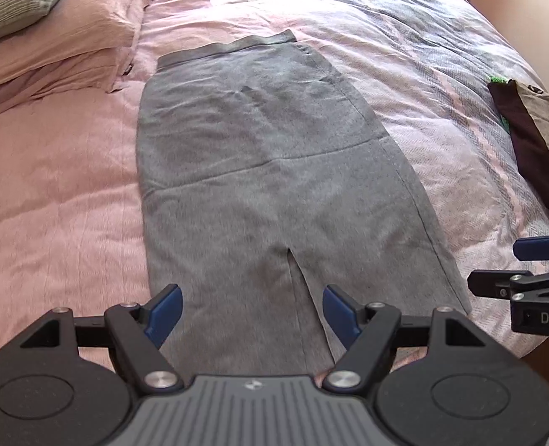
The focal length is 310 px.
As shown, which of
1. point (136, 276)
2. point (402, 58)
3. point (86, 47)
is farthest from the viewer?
point (402, 58)

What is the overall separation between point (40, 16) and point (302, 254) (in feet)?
2.450

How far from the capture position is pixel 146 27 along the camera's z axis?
69.3cm

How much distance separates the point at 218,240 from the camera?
438 millimetres

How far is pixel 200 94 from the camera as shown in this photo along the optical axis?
0.564 metres

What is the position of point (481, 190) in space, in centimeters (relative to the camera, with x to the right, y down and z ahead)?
(39.1, -5.8, 49.4)

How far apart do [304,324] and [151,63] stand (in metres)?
0.650

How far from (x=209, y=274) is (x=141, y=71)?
517 mm

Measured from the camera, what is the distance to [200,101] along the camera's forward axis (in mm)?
555

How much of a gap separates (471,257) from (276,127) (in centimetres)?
40.9

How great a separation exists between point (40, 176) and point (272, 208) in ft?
1.515

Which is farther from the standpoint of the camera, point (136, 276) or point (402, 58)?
point (402, 58)

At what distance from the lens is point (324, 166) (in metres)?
0.507

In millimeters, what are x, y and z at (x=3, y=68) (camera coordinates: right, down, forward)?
(-661, -381, 478)

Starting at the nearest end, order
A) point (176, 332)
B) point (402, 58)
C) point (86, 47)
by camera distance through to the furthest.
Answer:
point (176, 332), point (86, 47), point (402, 58)

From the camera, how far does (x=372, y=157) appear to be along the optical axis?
0.512m

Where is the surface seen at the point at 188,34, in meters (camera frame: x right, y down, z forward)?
(-0.208, -0.472, 0.661)

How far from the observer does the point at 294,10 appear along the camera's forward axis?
0.724 meters

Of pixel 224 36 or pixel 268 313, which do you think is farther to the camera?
pixel 224 36

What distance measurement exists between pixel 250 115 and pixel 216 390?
53.9 centimetres

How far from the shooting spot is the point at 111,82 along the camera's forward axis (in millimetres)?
571

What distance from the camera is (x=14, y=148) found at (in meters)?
0.503

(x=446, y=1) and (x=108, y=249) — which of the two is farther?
(x=446, y=1)
